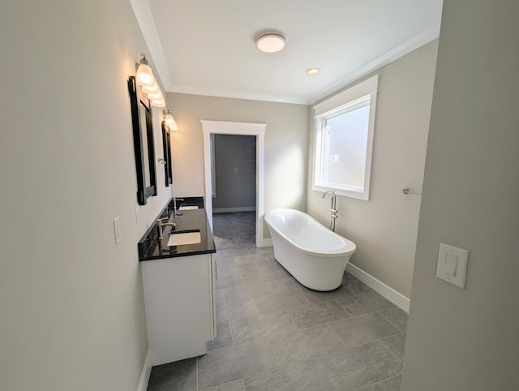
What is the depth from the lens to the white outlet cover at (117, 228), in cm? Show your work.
Edges: (116, 217), (117, 243)
Real span across the line of sight: about 13.4 cm
Span in pixels = sqrt((117 - 116)^2 + (243 - 217)^2) = 26 px
Focal length: about 210 px
Distance from the camera = focal length * real span / span in pixels = 210 * 13.4 / 26 = 108.2 cm
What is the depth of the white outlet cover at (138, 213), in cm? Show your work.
Edges: (137, 204), (138, 221)
Real span across the line of sight: about 11.8 cm
Span in pixels = sqrt((138 - 137)^2 + (221 - 204)^2) = 17 px
Distance from the camera = focal length * real span / span in pixels = 210 * 11.8 / 17 = 145.8 cm
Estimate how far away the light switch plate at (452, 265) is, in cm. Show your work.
Edges: (454, 246), (449, 283)
Real span across the line of sight: about 12.2 cm
Span in pixels = sqrt((454 - 449)^2 + (283 - 246)^2) = 37 px
Distance from the camera = focal length * real span / span in pixels = 210 * 12.2 / 37 = 69.2 cm
